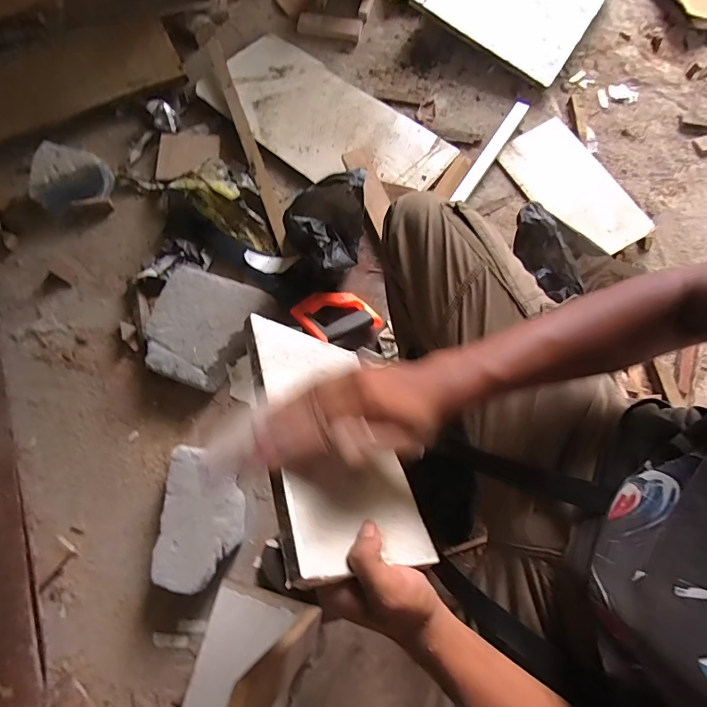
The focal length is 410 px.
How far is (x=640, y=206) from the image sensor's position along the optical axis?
0.931 metres

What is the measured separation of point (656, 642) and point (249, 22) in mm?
1322

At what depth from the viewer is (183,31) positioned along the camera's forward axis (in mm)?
948

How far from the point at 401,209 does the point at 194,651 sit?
0.732m

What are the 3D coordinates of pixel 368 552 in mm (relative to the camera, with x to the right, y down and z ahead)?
(10, 138, 287)

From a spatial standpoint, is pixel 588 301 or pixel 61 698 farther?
pixel 61 698

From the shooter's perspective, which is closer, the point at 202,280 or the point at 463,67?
the point at 202,280

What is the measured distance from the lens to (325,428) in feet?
0.995

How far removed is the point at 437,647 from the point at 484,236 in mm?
421

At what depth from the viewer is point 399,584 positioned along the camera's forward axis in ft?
0.930

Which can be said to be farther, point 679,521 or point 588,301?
point 588,301

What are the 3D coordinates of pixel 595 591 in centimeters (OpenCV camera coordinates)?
(17.3, 17.0, 29.7)

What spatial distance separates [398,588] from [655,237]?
985 mm

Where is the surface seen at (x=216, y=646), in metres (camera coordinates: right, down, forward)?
(-0.211, 0.451, 0.638)

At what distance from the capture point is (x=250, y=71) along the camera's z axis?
3.054 ft

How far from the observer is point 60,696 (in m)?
0.629

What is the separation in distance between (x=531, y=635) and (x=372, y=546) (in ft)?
0.622

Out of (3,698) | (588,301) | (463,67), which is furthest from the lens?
(463,67)

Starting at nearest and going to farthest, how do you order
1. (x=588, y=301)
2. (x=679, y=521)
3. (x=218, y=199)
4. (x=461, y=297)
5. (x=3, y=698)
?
1. (x=679, y=521)
2. (x=588, y=301)
3. (x=461, y=297)
4. (x=3, y=698)
5. (x=218, y=199)

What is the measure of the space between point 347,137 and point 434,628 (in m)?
0.911

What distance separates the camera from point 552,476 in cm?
38.7

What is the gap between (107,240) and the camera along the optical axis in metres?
0.840

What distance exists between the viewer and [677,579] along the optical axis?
0.842 feet
